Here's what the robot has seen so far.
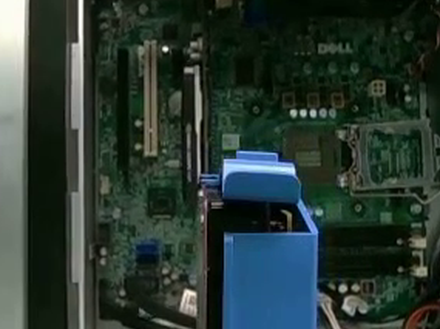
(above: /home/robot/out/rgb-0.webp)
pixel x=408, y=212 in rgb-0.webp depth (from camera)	45.8 cm
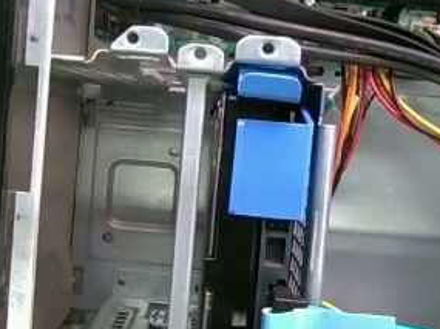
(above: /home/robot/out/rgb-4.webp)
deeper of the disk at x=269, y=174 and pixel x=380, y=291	Pixel x=380, y=291
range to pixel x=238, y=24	23.3 cm
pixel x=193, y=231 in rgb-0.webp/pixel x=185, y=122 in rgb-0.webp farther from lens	Pixel x=193, y=231 in rgb-0.webp
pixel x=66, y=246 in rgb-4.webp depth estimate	29.3 cm
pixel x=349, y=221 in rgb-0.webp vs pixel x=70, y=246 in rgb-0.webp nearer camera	Pixel x=70, y=246 in rgb-0.webp
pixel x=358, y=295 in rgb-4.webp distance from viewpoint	32.7 cm
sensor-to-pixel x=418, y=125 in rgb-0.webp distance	44.7 cm
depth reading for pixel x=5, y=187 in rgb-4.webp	14.9 cm
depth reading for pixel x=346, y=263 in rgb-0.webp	45.1 cm
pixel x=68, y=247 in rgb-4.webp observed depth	29.8 cm
